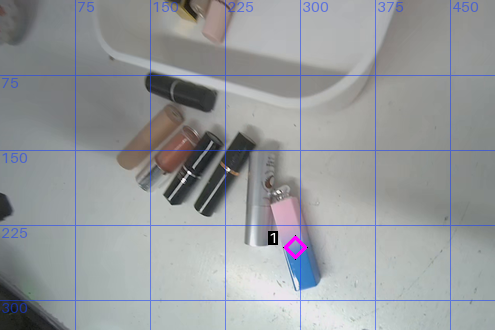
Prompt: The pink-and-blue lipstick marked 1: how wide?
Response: Something like 24 millimetres.

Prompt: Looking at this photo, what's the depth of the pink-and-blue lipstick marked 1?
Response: It's 209 millimetres away.

